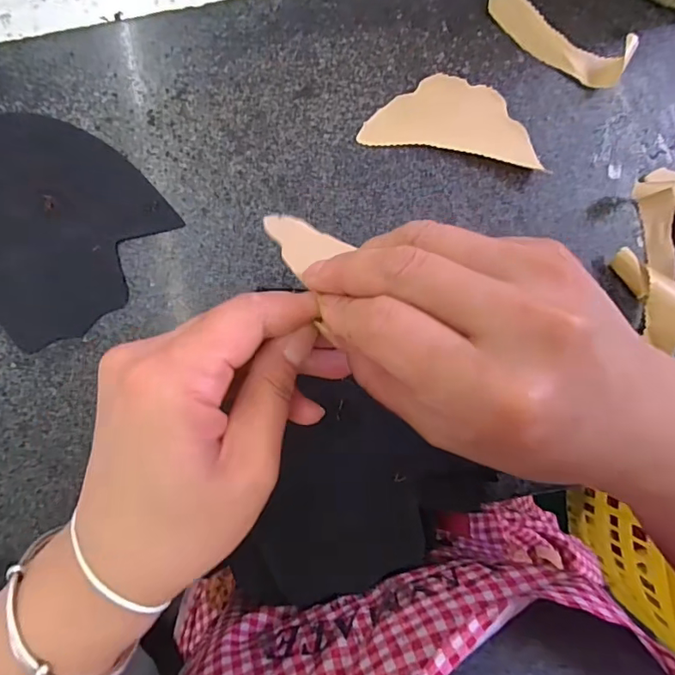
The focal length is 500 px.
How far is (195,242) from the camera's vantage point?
13.56 inches

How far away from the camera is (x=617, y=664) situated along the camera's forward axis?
233 millimetres

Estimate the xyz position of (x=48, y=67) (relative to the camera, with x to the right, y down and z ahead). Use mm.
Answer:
(-211, -197, 335)

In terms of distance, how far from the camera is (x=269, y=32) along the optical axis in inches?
13.88

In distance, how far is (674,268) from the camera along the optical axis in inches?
14.61

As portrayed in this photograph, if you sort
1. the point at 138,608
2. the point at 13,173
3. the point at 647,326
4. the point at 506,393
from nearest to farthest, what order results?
the point at 506,393 < the point at 138,608 < the point at 13,173 < the point at 647,326

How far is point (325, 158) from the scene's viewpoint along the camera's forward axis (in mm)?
356

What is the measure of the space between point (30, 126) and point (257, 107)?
0.532ft

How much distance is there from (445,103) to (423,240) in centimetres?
23.6

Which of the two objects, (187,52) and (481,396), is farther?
(187,52)

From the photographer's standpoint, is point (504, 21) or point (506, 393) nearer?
point (506, 393)

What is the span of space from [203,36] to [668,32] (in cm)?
35.1

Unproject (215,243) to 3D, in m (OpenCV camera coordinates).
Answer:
(-0.087, -0.068, 0.346)

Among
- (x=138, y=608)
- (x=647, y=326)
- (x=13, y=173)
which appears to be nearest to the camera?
(x=138, y=608)

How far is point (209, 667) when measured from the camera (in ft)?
0.81

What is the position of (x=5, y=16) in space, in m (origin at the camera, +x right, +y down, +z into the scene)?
(-0.258, -0.249, 0.352)

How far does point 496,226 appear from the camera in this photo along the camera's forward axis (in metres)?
0.37

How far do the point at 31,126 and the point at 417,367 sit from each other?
339mm

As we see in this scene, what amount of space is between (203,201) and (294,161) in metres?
0.07

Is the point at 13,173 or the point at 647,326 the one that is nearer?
the point at 13,173

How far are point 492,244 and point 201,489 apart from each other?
12.6 centimetres

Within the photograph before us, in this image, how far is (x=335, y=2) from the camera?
0.36 metres

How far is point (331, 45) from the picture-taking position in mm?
357
